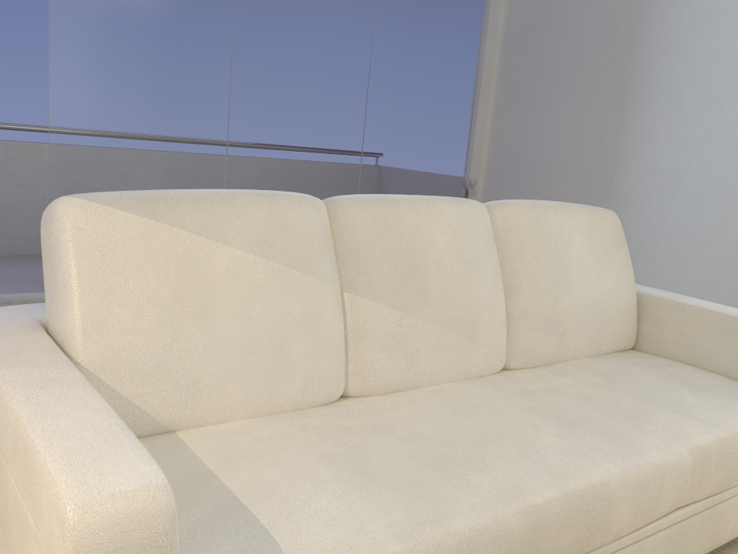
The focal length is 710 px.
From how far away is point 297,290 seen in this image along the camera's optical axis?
5.28 ft

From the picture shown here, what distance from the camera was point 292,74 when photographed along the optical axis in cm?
436

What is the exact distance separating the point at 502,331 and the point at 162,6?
2828mm

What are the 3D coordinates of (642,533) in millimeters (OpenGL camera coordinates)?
(612, -574, -1583)

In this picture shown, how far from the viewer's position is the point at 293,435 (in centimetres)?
146

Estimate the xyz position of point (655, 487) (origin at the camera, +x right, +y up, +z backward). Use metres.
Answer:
(0.63, -0.46, -1.55)

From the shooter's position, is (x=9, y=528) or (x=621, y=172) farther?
(x=621, y=172)

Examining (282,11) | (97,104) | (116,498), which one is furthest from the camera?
(282,11)

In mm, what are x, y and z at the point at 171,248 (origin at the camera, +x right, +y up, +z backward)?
(-405, 58, -1452)

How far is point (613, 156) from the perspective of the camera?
456 centimetres

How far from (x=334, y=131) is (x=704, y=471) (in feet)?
11.2

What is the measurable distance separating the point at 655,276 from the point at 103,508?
411 cm

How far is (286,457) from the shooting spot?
1351mm

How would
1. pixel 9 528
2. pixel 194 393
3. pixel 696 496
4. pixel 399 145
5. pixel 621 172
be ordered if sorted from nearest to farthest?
pixel 9 528 → pixel 194 393 → pixel 696 496 → pixel 621 172 → pixel 399 145

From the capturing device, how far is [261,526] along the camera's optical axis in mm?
1121

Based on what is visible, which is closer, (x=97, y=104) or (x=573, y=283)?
(x=573, y=283)

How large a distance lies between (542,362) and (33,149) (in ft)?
12.5

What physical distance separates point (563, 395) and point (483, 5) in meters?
4.02

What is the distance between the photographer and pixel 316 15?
4.37 meters

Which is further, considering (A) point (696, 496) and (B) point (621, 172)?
(B) point (621, 172)

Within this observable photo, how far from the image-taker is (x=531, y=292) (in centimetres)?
210

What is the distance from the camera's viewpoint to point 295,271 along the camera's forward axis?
1616mm

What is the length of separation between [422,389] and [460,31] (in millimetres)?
3895
